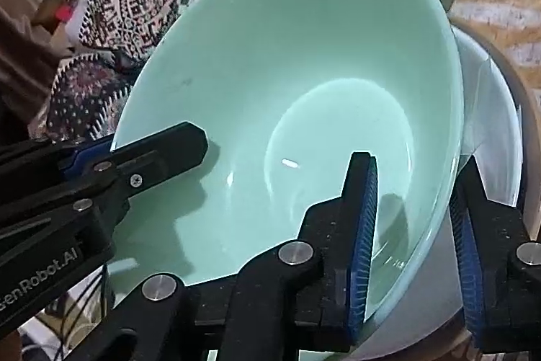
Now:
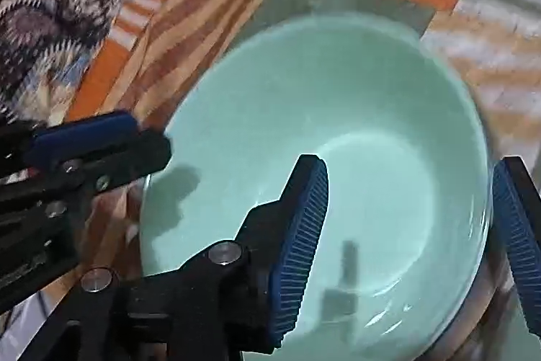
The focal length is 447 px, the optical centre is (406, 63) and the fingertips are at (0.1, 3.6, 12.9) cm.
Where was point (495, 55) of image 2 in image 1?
[520, 16]
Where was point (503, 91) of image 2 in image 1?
[532, 48]
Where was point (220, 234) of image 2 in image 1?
[273, 227]
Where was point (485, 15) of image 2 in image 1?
out of view
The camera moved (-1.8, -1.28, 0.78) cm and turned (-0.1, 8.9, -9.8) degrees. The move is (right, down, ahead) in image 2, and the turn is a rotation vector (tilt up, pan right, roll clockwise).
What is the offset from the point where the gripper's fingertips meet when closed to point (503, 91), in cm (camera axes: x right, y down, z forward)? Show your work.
Match in image 1: (532, 48)
Lens distortion: small
Without the rotation = (532, 48) rotated by (0.1, -8.9, 9.8) degrees = (461, 63)
Disparity in x = 461 − 503 = -42 px
Pixels from centre = 461 − 406 = 55 px
Depth = (focal length × move right − pixels from centre × move ahead) ÷ disparity = (447 × (-1.8) − 55 × 0.78) ÷ (-42) = (-804.6 − 42.9) ÷ (-42) = -847.5 ÷ (-42) = 20.2 cm
Right of the camera = (x − centre x) × depth ÷ focal length = (503 − 406) × 20.2 ÷ 447 = 4.4 cm
Down from the camera = (y − centre y) × depth ÷ focal length = (91 − 63) × 20.2 ÷ 447 = 1.3 cm
Offset = (right, down, depth) − fingertips = (4.4, 1.3, 20.2) − (0.1, 3.6, 12.9) = (4.3, -2.3, 7.3) cm
Is that point where the fingertips would close? no
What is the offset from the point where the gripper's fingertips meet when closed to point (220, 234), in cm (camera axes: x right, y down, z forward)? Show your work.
Match in image 1: (273, 227)
Lens distortion: too large to triangulate
Estimated depth ≈ 16.8 cm
Right of the camera ≈ -7.9 cm
Down from the camera ≈ 7.3 cm
Offset = (right, down, depth) − fingertips = (-7.9, 7.3, 16.8) − (0.1, 3.6, 12.9) = (-8.0, 3.7, 3.9) cm
Is that point where the fingertips would close? no
